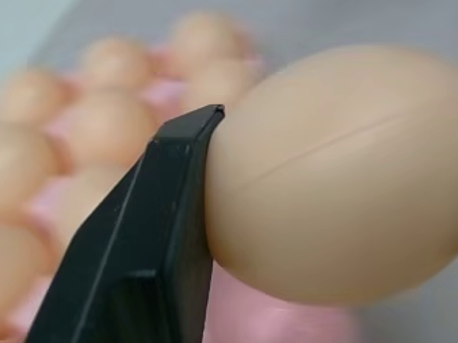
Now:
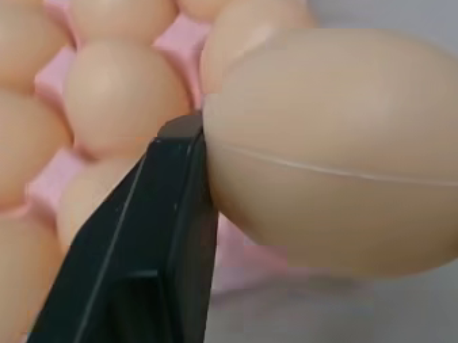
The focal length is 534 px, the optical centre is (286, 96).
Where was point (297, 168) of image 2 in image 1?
moved
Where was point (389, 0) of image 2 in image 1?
hidden
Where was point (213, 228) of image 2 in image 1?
on the gripper
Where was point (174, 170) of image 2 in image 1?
on the gripper
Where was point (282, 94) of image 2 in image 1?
moved
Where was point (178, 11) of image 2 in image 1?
hidden
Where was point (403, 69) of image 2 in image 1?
moved
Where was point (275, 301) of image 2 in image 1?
out of view
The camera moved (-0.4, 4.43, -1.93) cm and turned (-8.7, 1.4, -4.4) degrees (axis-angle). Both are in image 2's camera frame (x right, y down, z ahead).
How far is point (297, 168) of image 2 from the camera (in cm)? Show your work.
Match in image 1: it moved, so can't triangulate
Depth by eye ≈ 7.3 cm
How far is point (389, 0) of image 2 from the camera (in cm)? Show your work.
Match in image 1: hidden, so can't triangulate
Depth by eye ≈ 23.9 cm
